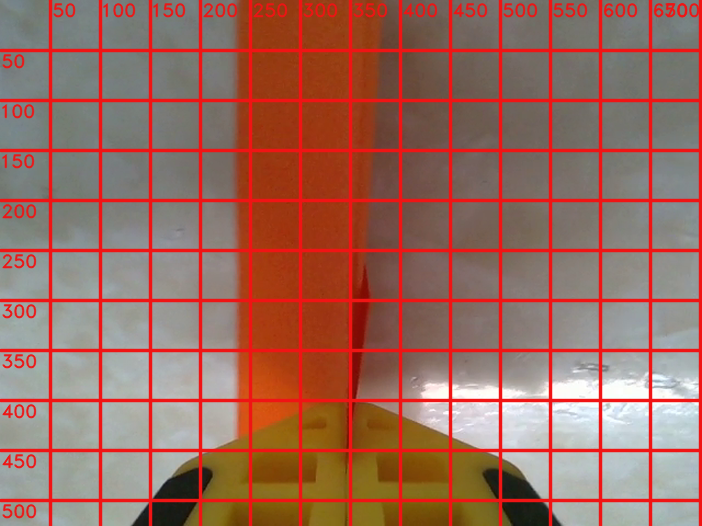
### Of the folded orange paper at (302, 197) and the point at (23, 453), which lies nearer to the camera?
the folded orange paper at (302, 197)

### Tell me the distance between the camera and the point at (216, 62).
137 mm

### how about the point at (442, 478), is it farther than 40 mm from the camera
yes

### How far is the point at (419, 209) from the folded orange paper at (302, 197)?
37 mm

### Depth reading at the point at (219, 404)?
156 mm

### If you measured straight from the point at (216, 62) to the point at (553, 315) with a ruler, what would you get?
129 mm

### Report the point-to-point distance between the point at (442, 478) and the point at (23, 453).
201 mm

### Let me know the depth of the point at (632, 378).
119 mm

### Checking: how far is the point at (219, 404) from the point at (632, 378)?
132 mm

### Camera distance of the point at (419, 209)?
128 mm

